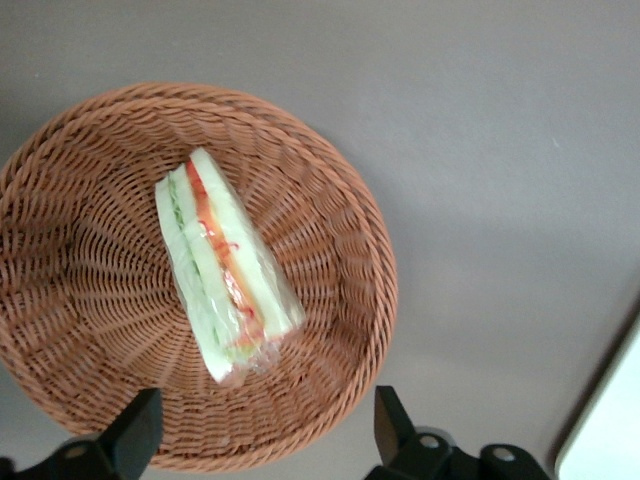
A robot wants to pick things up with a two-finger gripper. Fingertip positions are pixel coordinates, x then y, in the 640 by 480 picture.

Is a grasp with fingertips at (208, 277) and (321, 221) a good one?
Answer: No

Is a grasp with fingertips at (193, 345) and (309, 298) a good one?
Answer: Yes

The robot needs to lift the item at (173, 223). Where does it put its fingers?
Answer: [[177, 331], [280, 251]]

